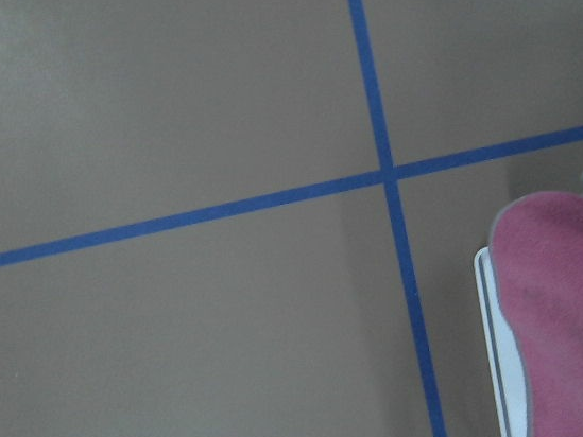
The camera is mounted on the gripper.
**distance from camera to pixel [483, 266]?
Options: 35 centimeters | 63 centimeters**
35 centimeters

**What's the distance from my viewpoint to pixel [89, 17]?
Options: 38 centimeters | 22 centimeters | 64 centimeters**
38 centimeters

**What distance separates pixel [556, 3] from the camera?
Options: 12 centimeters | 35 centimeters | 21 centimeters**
35 centimeters

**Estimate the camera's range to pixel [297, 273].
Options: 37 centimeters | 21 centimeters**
37 centimeters

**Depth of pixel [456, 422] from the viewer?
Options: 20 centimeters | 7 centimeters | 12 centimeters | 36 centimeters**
36 centimeters

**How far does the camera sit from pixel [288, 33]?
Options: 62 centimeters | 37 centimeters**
37 centimeters

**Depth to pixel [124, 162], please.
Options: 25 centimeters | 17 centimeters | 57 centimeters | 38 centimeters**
38 centimeters

